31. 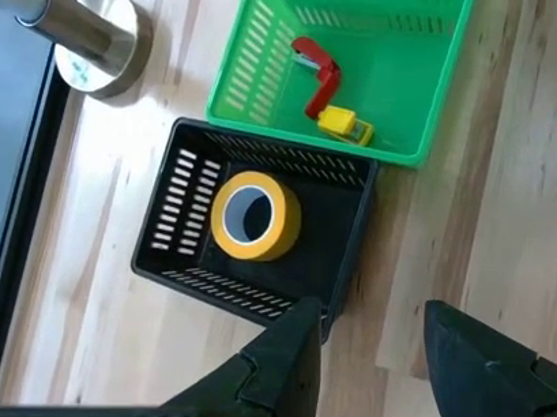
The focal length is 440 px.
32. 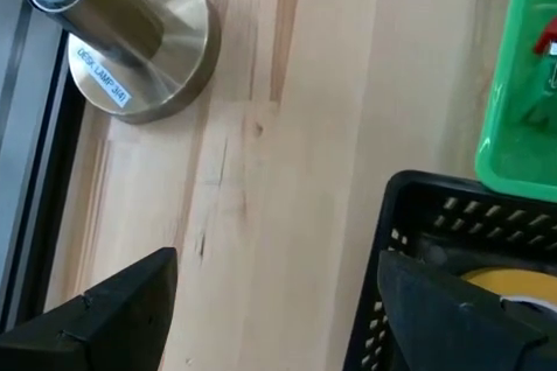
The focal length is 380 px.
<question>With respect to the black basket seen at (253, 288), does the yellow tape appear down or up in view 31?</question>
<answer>up</answer>
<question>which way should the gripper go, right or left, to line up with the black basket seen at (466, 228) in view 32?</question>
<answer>right</answer>
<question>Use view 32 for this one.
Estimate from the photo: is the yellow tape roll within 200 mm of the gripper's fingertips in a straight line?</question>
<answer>yes</answer>
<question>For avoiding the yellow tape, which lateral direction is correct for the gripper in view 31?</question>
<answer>right</answer>
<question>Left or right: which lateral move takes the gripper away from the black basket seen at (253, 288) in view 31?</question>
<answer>right</answer>
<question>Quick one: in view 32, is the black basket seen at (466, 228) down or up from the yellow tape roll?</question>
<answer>up</answer>
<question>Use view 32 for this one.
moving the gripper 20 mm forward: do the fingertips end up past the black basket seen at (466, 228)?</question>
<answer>no</answer>
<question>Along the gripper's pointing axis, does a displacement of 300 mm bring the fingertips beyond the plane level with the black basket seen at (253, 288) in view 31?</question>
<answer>yes</answer>
